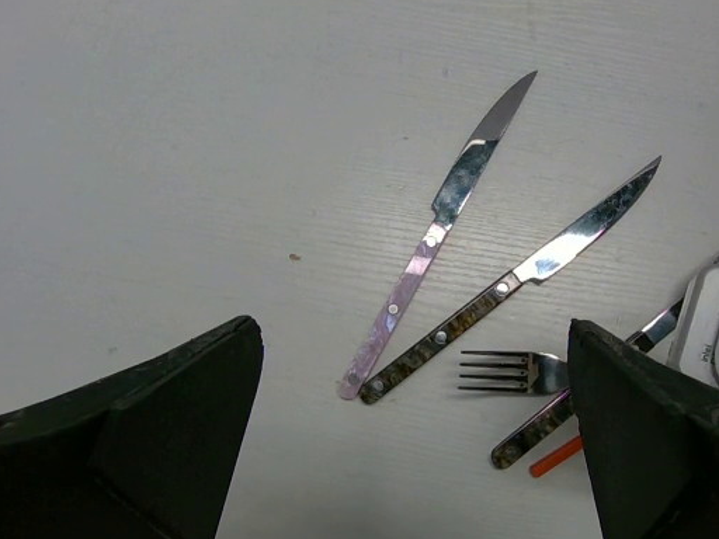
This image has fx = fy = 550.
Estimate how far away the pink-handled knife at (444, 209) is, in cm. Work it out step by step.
True span ≈ 22.1 cm
Opposite edges: (341, 396), (514, 85)
Apparent span = √((514 − 341)² + (396 − 85)²) = 356 px
Depth = focal length × true span / apparent span = 550 × 22.1 / 356 = 34.1 cm
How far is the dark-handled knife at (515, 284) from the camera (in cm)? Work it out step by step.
True span ≈ 21.8 cm
Opposite edges: (363, 400), (649, 183)
Apparent span = √((649 − 363)² + (400 − 183)²) = 359 px
Depth = focal length × true span / apparent span = 550 × 21.8 / 359 = 33.4 cm
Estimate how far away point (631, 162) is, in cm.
34.5
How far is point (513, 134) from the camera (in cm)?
34.8
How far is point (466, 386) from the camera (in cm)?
32.1
